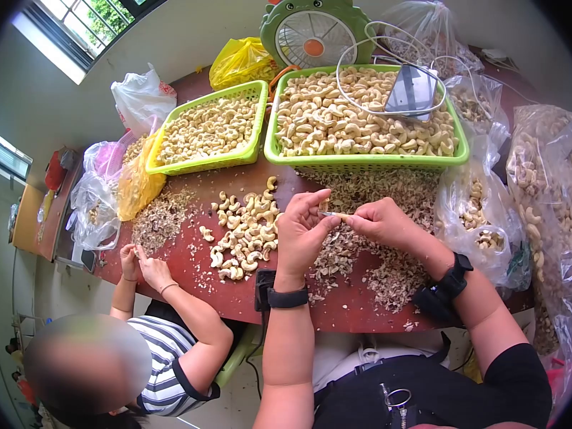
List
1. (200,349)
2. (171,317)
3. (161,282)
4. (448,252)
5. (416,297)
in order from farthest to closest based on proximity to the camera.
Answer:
(171,317) > (161,282) > (200,349) > (416,297) > (448,252)

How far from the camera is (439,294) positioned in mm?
248

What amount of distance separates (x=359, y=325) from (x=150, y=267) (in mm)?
399

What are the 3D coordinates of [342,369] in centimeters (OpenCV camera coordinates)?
(10.8, 29.0, 33.0)

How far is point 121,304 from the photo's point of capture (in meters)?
0.420

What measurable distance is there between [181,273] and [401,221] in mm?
439

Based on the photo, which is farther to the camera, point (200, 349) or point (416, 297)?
point (200, 349)

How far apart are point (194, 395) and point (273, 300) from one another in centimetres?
25.1

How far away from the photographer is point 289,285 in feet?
0.932

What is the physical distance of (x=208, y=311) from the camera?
1.181 feet

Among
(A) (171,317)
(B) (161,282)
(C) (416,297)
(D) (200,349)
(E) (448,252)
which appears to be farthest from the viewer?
(A) (171,317)

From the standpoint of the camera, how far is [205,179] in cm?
50.9

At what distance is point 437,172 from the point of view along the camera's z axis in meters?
0.324

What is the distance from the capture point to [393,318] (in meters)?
0.291

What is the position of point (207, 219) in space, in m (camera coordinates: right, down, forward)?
(-0.171, 0.011, 0.462)

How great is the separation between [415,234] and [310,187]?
0.734ft

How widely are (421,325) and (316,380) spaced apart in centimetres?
22.8

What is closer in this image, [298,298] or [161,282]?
[298,298]

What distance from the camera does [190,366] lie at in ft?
0.948

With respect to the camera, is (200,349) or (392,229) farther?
(200,349)

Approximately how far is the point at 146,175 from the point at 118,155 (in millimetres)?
369

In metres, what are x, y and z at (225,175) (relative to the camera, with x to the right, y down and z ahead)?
(-0.138, -0.090, 0.491)

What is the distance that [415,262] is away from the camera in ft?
0.985
